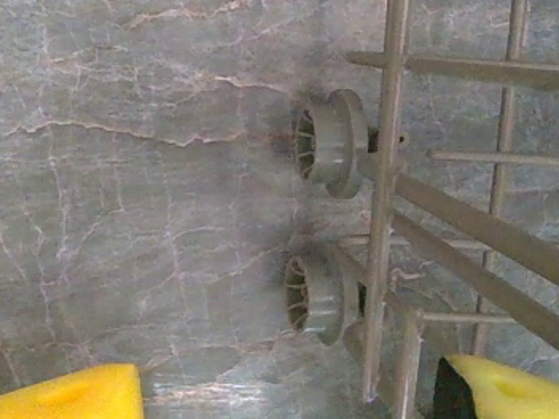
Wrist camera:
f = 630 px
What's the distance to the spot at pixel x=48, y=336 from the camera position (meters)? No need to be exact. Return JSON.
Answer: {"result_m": 0.22}
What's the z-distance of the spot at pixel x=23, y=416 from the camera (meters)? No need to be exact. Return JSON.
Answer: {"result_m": 0.08}
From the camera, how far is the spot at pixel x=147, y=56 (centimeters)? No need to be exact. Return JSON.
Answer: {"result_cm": 20}
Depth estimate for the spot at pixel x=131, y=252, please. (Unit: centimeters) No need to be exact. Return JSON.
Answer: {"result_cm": 22}
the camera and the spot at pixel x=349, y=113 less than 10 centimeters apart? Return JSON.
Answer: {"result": false}
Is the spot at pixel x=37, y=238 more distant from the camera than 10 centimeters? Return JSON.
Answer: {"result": true}
